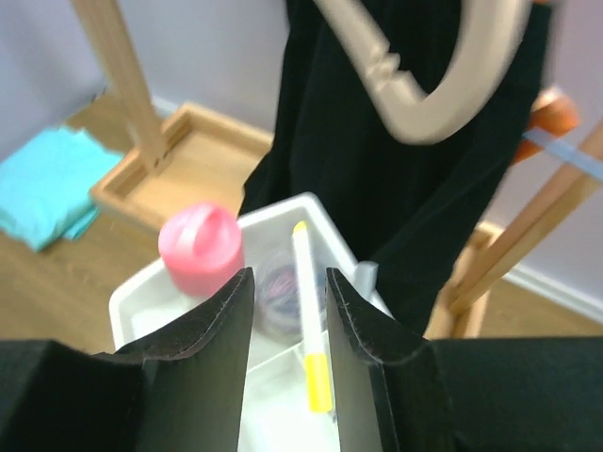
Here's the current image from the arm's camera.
the surface at 187,200 depth estimate	59.8 cm.
camera depth of the marker at 311,321	22.5 cm.
farther from camera (the surface at 309,411 vs the pink cap at 200,247)	The surface at 309,411.
lens-to-surface at 290,223 distance	28.9 cm.
the surface at 122,113 rearward offset from the surface at 374,150	27.2 cm.
